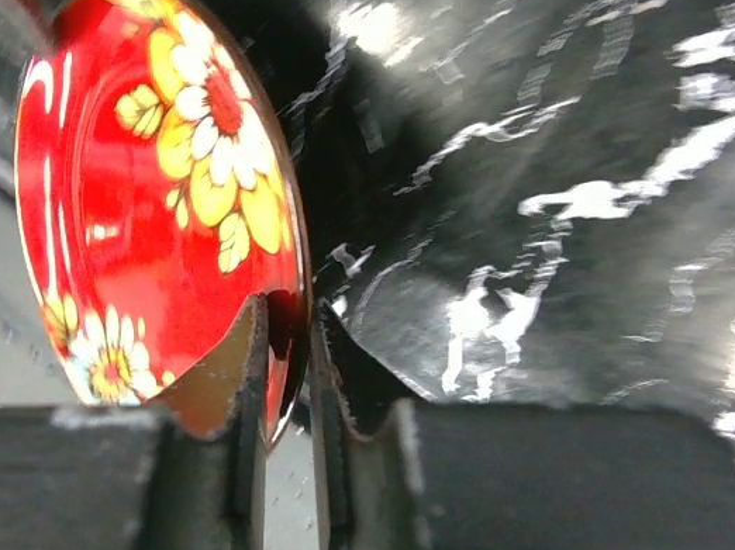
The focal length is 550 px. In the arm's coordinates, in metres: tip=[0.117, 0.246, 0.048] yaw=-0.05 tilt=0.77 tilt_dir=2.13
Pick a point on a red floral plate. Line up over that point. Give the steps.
Red floral plate: pixel (158, 203)
Going straight down, the gripper lands at: (343, 270)
Gap right in the picture ≈ -0.059 m
Gap up in the picture ≈ 0.020 m
Picture right, in the arm's axes = (cos(yaw), sin(yaw)) = (cos(-0.05), sin(-0.05)) = (0.999, -0.050)
Picture up, in the arm's axes = (-sin(yaw), cos(yaw)) = (0.050, 0.999)
Move = gap right · picture right + gap up · picture up = -0.059 · (0.999, -0.050) + 0.020 · (0.050, 0.999) = (-0.058, 0.023) m
Target = tip + move = (0.117, 0.246) + (-0.058, 0.023) = (0.059, 0.269) m
Length of the move = √((-0.058)² + 0.023²) = 0.062 m
Lined up before moving (within 0.02 m)? 0.062 ≥ 0.02, so no
